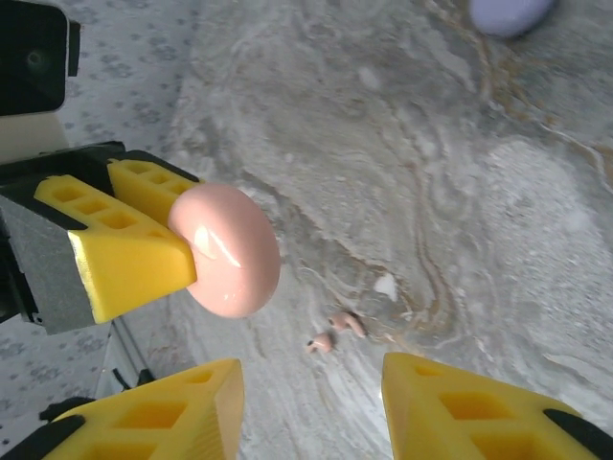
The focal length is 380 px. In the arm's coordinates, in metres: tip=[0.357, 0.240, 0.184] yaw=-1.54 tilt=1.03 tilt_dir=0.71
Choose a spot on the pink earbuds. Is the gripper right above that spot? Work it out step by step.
Pink earbuds: at (338, 329)
Where the gripper would land: (534, 349)
Gap right in the picture ≈ -0.136 m
Gap up in the picture ≈ 0.015 m
Picture right, in the arm's axes = (cos(yaw), sin(yaw)) = (cos(-1.54), sin(-1.54)) = (0.031, -1.000)
Picture up, in the arm's axes = (-sin(yaw), cos(yaw)) = (1.000, 0.031)
Move = gap right × picture right + gap up × picture up = -0.136 × (0.031, -1.000) + 0.015 × (1.000, 0.031) = (0.011, 0.136) m
Target = tip + move = (0.357, 0.240) + (0.011, 0.136) = (0.368, 0.376) m
Length of the move = √(0.011² + 0.136²) = 0.136 m
Lined up (within 0.02 m)? 0.136 ≥ 0.02, so no
